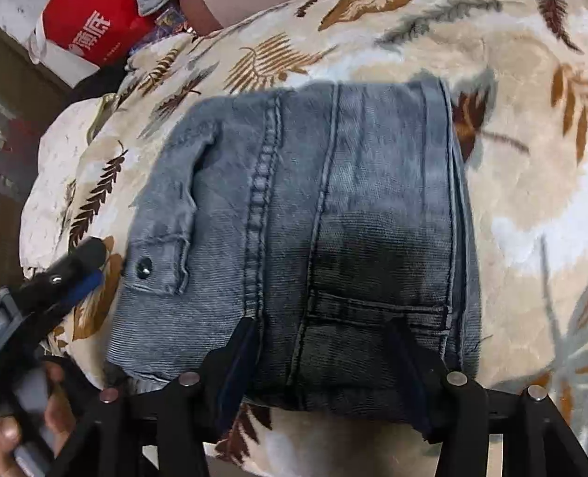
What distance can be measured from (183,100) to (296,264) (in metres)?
0.347

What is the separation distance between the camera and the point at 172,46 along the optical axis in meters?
0.532

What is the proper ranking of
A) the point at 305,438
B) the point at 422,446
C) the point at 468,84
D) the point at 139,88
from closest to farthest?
the point at 422,446 → the point at 305,438 → the point at 468,84 → the point at 139,88

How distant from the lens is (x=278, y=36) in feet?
1.092

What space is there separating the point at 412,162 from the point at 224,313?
4.74 inches

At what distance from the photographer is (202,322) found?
0.451 ft

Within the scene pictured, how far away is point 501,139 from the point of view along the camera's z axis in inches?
5.45

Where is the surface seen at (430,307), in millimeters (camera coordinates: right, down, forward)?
(57, 29, 108)

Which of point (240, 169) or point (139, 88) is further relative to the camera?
point (139, 88)

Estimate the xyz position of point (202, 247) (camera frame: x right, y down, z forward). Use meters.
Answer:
(-0.050, 0.004, 0.150)

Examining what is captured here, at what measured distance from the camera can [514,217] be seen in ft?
0.394

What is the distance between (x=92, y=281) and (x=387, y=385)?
0.804 feet

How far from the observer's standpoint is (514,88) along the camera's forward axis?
5.34 inches

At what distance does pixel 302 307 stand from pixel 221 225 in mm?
62

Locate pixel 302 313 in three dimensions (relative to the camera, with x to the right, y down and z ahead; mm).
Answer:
(4, 33, 124)

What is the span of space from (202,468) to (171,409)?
0.022m

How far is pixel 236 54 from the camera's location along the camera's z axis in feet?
1.183

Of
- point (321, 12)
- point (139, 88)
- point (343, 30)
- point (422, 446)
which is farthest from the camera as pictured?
point (139, 88)

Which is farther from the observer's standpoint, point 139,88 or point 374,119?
point 139,88

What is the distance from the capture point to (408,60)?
192 mm

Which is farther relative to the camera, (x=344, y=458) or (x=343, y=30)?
(x=343, y=30)

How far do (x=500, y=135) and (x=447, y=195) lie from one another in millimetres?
76

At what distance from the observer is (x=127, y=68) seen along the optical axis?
61.1 centimetres
